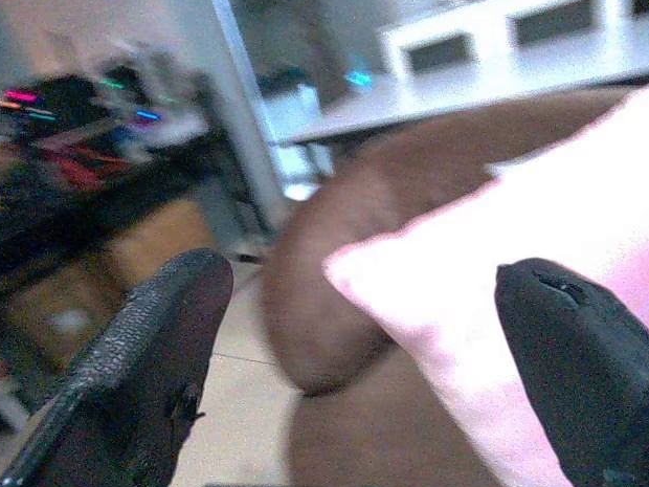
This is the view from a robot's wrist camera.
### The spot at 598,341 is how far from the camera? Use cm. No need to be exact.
Close to 7 centimeters.

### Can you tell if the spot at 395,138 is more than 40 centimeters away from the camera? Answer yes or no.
yes

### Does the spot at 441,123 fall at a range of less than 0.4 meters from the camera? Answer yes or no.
no

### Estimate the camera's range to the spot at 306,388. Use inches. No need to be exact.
I'd say 29 inches.

